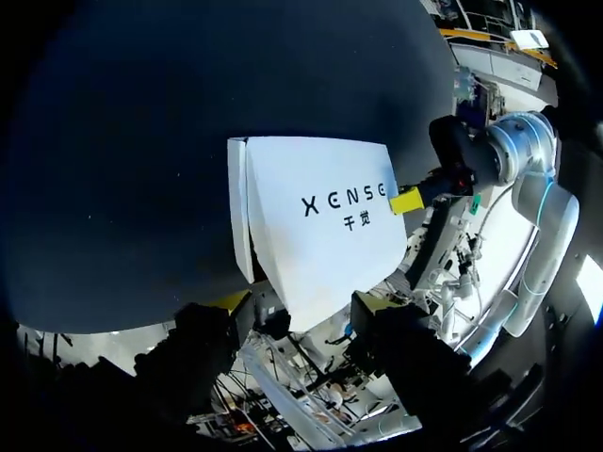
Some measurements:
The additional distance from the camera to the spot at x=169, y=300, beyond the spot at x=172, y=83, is 0.079 m.
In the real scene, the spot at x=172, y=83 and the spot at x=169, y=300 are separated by 0.228 m, point to point.
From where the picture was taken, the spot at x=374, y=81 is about 0.227 m away.
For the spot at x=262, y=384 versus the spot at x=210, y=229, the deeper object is the spot at x=262, y=384.
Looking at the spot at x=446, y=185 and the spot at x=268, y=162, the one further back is the spot at x=446, y=185.
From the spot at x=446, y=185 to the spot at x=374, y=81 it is 0.180 m.
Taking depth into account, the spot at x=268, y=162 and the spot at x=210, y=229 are 0.098 m apart.
